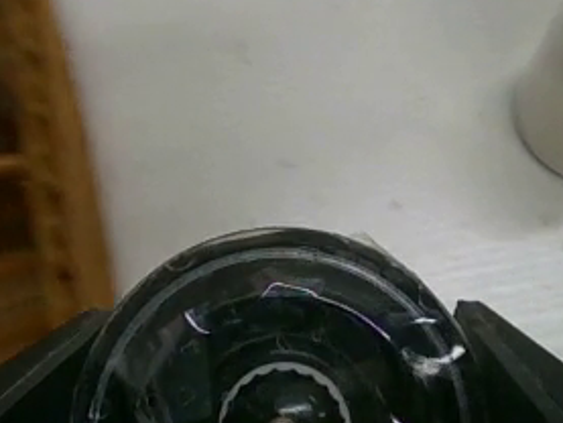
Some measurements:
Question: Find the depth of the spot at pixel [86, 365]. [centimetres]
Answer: Approx. 11.2 cm.

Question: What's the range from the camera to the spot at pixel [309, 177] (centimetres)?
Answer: Approx. 32.2 cm.

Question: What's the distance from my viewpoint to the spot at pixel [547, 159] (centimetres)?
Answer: Approx. 31.0 cm.

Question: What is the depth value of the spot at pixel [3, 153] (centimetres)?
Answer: Approx. 28.1 cm.

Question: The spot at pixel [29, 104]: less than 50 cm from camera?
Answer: Yep.

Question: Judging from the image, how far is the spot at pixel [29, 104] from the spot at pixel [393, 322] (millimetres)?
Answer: Approx. 189 mm.

